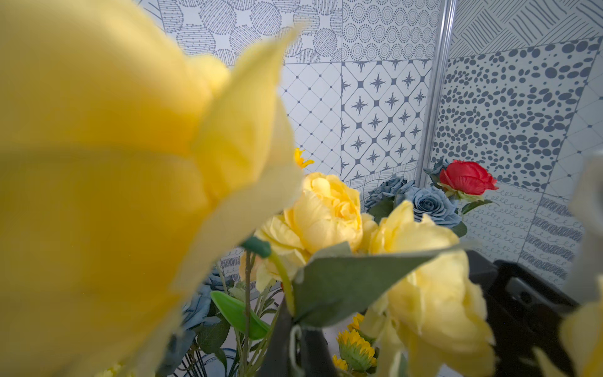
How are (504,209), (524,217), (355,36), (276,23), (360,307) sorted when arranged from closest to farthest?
1. (360,307)
2. (276,23)
3. (355,36)
4. (524,217)
5. (504,209)

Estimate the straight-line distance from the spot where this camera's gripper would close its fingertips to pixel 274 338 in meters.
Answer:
0.028

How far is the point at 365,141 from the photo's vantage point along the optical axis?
0.700 meters

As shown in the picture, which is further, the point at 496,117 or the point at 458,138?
the point at 458,138

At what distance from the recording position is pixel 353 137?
67.2 cm

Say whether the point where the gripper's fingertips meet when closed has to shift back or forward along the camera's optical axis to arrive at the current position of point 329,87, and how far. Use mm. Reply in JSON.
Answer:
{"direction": "forward", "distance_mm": 488}

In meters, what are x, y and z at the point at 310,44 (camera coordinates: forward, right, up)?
(0.527, 0.033, 0.325)

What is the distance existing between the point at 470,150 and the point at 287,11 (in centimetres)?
68.9

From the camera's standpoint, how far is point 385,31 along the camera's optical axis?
0.607m

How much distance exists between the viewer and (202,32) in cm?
42.8

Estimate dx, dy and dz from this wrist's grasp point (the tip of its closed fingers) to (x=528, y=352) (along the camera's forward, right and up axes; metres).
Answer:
(0.009, 0.113, -0.027)

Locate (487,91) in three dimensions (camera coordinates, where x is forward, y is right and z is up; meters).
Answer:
(0.624, 0.563, 0.254)

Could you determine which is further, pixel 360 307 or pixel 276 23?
pixel 276 23

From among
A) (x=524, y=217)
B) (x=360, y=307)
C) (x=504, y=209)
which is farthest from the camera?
(x=504, y=209)

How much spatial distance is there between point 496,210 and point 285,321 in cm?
87.5

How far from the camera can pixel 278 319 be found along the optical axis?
0.076 meters

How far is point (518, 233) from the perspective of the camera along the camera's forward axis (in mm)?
637

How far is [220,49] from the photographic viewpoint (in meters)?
0.449

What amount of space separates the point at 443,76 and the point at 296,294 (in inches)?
35.40

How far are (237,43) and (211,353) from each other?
1.745 feet

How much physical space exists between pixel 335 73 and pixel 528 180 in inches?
23.74

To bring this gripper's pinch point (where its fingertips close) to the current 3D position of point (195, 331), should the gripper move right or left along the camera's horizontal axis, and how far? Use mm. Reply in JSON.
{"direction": "left", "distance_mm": 117}

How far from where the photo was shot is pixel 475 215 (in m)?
0.733

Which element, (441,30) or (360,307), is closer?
(360,307)

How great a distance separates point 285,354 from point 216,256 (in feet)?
0.117

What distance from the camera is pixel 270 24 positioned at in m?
0.476

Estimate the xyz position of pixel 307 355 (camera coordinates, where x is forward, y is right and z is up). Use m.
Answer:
(0.062, 0.003, -0.047)
